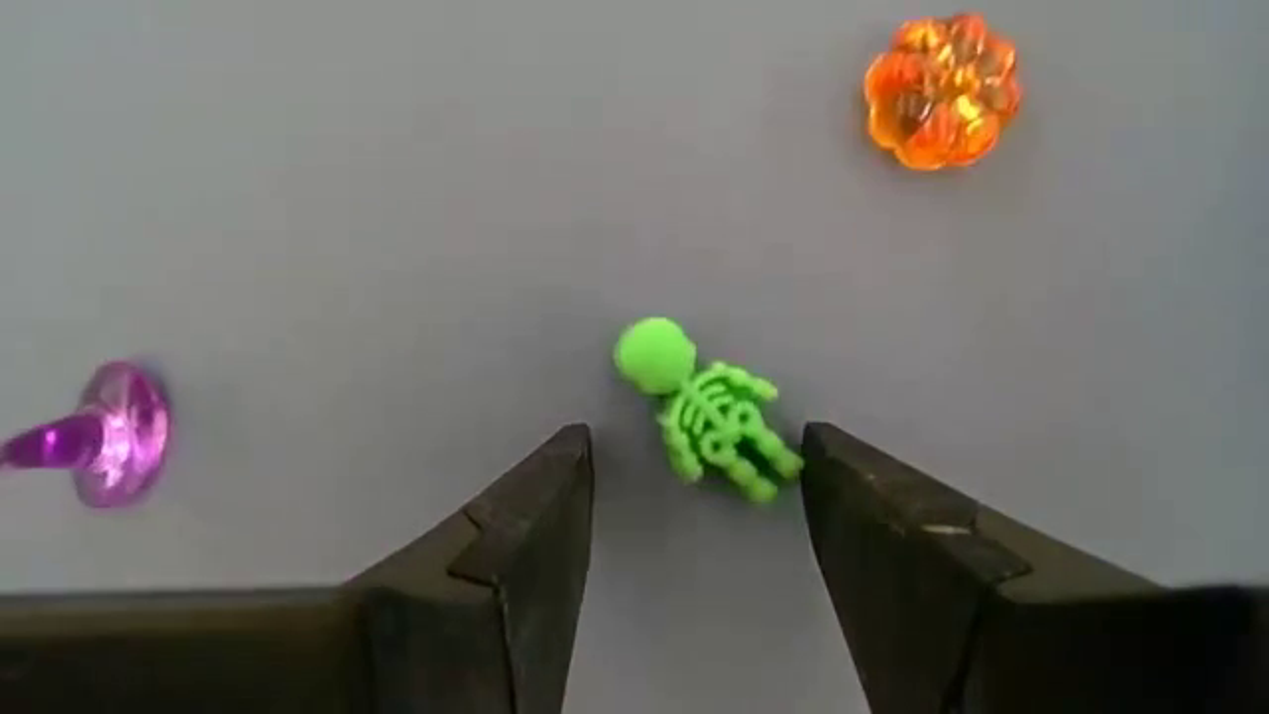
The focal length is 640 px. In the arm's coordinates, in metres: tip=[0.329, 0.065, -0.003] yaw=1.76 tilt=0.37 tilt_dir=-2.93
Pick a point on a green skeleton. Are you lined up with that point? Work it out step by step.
Green skeleton: pixel (716, 429)
Spot straight below the gripper: (694, 464)
Offset right in the image ≈ 0.003 m
Offset up in the image ≈ 0.006 m
Image right, in the arm's axes = (cos(yaw), sin(yaw)) = (cos(1.76), sin(1.76)) = (-0.188, 0.982)
Image up, in the arm's axes = (-sin(yaw), cos(yaw)) = (-0.982, -0.188)
Move = offset right × image right + offset up × image up = 0.003 × (-0.188, 0.982) + 0.006 × (-0.982, -0.188) = (-0.006, 0.002) m
Goal = tip + move = (0.329, 0.065) + (-0.006, 0.002) = (0.323, 0.067) m
Length of the move = √((-0.006)² + 0.002²) = 0.006 m
Lined up (within 0.02 m)? 0.006 < 0.02, so yes
